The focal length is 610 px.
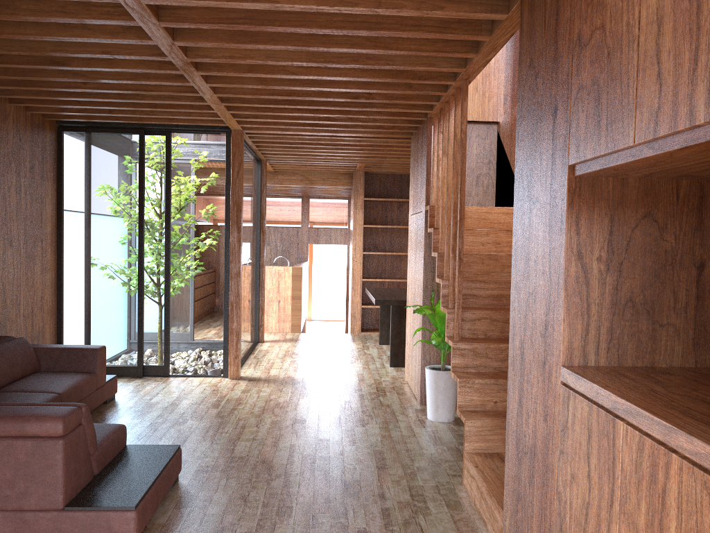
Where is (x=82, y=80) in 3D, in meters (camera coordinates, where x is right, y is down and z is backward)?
(-1.82, -1.22, -3.96)

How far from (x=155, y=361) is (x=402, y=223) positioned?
4.43 m

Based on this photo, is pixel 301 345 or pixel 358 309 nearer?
pixel 301 345

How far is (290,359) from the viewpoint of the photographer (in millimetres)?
6744

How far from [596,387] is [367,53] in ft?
7.26

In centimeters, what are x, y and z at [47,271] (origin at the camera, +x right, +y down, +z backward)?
(-279, 1, -540)

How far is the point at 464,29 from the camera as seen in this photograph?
9.63ft

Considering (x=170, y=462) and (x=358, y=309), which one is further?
(x=358, y=309)

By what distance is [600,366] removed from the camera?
1.99 metres

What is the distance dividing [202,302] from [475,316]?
22.3ft

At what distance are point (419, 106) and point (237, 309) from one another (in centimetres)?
249

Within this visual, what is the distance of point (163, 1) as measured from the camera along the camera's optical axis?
2.60 m

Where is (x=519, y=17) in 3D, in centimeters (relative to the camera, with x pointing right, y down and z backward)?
(67, -110, -268)

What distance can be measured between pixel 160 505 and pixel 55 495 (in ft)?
1.95

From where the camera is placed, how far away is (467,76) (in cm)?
365

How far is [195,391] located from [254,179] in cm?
292

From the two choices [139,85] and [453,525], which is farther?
[139,85]

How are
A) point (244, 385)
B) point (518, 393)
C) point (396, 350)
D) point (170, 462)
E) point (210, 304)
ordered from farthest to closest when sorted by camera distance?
point (210, 304), point (396, 350), point (244, 385), point (170, 462), point (518, 393)

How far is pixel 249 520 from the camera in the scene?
2842 millimetres

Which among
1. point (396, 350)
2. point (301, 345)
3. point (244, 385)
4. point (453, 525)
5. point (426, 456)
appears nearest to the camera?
point (453, 525)

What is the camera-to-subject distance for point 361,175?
859 cm

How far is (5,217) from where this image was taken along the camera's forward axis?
4.69 meters

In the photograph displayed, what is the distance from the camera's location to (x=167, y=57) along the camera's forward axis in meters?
3.40
